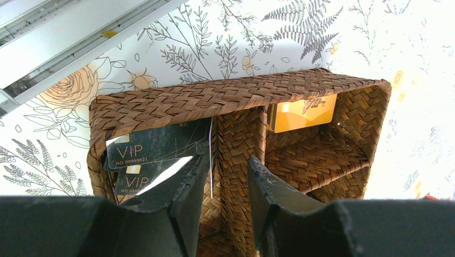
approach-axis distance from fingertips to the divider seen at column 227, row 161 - 42 millimetres
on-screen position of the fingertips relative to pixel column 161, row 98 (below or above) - below
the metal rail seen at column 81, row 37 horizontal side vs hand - left
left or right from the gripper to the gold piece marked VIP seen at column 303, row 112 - right
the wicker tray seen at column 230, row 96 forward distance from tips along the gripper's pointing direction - 38 millimetres
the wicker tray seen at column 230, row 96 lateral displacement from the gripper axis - 4 millimetres to the right
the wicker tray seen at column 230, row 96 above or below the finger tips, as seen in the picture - above
